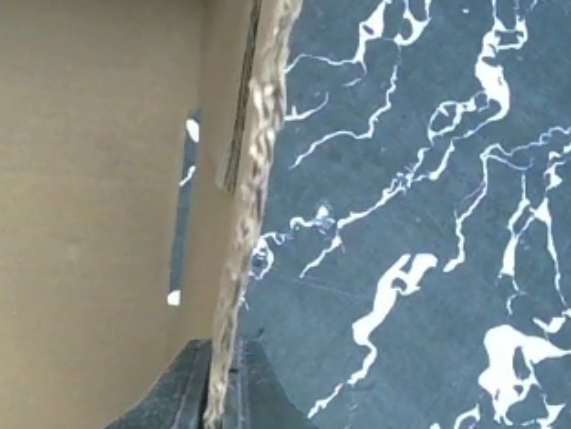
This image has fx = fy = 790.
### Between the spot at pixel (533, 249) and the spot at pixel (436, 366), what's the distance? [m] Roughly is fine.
I get 0.07m.

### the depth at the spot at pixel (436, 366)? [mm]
It's about 301mm away.

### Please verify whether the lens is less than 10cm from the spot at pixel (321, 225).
No

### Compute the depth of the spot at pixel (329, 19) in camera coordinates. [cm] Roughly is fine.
Around 37cm.

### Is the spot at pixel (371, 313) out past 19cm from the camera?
Yes

